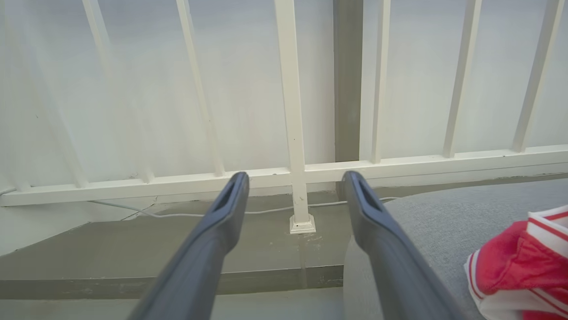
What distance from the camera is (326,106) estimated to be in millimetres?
813

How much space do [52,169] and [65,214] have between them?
0.164 m

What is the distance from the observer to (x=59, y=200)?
65.7 centimetres

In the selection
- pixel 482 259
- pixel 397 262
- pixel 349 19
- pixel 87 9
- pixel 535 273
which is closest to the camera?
pixel 397 262

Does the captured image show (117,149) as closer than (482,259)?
No

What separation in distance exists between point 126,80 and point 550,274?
3.209 feet

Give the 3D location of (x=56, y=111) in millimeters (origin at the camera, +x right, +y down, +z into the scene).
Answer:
(-557, -119, 576)

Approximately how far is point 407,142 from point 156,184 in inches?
30.95

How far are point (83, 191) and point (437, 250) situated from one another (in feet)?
2.652

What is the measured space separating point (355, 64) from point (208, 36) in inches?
17.65

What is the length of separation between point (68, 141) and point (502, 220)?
87.1 cm

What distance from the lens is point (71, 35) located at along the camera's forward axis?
710 mm

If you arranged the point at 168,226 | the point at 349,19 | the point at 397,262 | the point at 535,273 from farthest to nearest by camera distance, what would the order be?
the point at 168,226 > the point at 349,19 > the point at 535,273 > the point at 397,262

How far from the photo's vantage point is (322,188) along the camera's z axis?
2.926ft

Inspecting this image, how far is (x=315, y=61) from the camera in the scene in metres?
0.756

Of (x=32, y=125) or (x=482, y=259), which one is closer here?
(x=482, y=259)

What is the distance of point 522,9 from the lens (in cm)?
64.9

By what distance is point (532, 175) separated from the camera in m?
0.659

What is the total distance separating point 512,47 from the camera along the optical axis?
2.257ft

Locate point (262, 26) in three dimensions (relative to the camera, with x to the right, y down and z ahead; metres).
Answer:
(-0.062, -0.395, 0.708)

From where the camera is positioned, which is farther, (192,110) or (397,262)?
(192,110)

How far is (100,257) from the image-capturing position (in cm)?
65.7

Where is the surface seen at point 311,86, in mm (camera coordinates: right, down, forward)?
(93, -239, 787)
